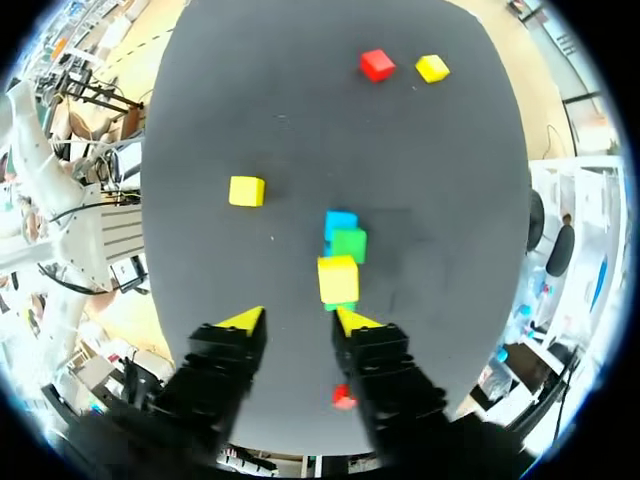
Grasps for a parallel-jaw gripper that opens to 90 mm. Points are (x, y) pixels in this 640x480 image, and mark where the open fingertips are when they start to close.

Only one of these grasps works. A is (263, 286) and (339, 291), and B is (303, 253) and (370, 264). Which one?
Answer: B

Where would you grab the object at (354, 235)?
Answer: [[313, 256], [363, 277]]

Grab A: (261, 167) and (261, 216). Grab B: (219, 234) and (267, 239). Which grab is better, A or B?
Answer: A

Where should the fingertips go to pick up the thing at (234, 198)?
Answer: [[235, 223], [267, 160]]

